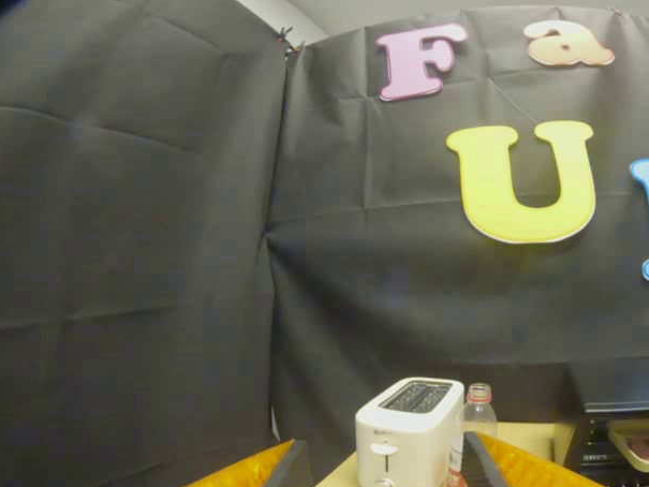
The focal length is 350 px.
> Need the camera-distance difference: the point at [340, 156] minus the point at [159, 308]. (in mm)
307
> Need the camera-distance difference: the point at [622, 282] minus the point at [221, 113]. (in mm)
-334
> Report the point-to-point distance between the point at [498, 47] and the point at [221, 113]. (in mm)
834
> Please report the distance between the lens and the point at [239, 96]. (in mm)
928
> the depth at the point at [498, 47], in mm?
792
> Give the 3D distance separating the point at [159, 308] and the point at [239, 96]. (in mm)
711
